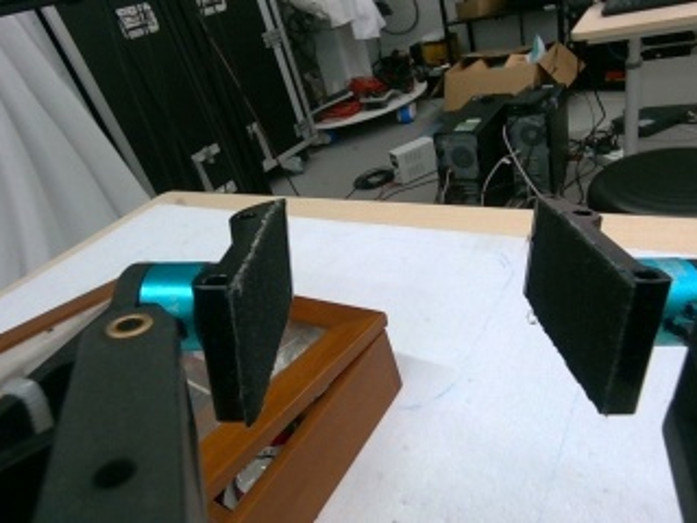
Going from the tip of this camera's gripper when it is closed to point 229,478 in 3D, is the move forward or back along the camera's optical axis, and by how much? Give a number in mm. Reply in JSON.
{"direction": "forward", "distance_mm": 107}

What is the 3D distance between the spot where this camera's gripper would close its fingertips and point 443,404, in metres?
0.20

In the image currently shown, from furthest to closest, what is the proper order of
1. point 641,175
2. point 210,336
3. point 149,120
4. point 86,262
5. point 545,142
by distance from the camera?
point 149,120, point 545,142, point 641,175, point 86,262, point 210,336

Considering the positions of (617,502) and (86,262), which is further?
(86,262)

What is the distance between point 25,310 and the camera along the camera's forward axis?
57.5 cm

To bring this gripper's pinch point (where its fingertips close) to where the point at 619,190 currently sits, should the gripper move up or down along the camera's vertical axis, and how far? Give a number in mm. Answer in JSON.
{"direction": "up", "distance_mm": 137}

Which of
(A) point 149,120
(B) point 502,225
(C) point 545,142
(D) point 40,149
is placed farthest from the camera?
(A) point 149,120

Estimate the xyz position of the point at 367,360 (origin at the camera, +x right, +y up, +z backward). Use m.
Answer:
(0.011, -0.057, -0.275)

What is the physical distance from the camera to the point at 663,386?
0.26m

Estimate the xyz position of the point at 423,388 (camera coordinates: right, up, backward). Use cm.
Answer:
(4.9, -8.3, -30.6)

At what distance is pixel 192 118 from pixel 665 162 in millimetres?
1943

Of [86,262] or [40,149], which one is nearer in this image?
[86,262]

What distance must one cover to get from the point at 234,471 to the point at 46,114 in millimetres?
2001

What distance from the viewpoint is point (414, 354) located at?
334 mm

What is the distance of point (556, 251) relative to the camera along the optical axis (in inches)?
3.75

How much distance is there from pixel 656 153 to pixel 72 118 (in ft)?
6.35

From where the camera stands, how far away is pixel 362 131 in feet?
10.07

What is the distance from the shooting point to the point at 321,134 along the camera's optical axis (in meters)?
3.01

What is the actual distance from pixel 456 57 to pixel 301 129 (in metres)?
1.18

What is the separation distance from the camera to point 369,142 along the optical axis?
2.88 meters

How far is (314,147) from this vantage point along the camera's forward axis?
301.7cm

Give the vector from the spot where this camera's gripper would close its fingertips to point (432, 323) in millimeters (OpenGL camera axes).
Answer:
(49, -40, -244)

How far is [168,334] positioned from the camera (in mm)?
69

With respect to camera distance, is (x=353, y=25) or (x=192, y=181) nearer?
(x=192, y=181)

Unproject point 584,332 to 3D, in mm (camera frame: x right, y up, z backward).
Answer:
(44, -13, -85)

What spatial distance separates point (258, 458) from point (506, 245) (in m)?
0.28

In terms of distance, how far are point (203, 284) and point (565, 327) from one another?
6.9 cm
